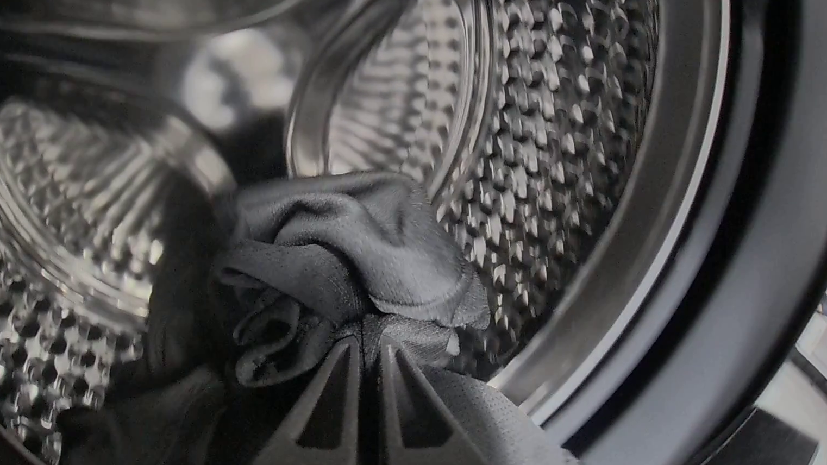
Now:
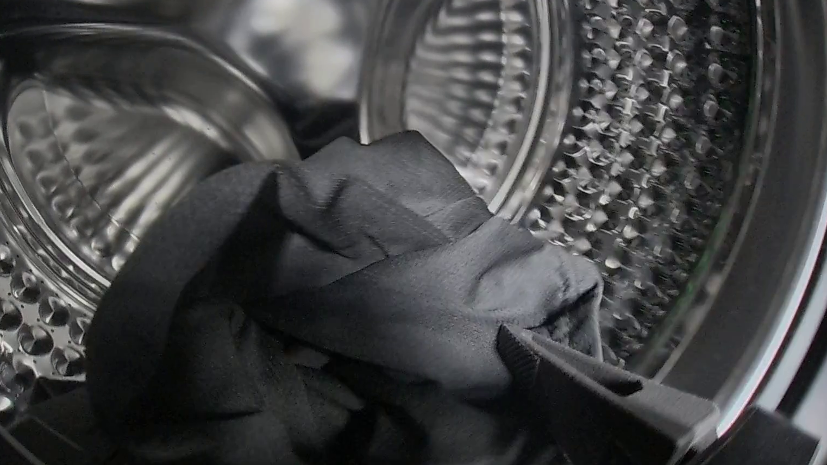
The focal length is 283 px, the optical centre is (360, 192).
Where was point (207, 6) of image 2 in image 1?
[168, 57]
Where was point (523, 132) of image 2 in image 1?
[443, 157]
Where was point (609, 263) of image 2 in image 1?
[496, 278]
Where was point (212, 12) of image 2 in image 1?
[172, 63]
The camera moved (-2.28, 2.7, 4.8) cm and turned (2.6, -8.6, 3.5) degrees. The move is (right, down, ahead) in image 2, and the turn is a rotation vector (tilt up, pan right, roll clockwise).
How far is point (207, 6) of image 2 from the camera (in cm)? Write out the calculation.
Match in image 1: (168, 57)
Lens distortion: too large to triangulate
Estimated depth ≈ 12.3 cm
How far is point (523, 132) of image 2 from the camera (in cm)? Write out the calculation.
Match in image 1: (443, 157)
Lens distortion: too large to triangulate
Estimated depth ≈ 25.7 cm
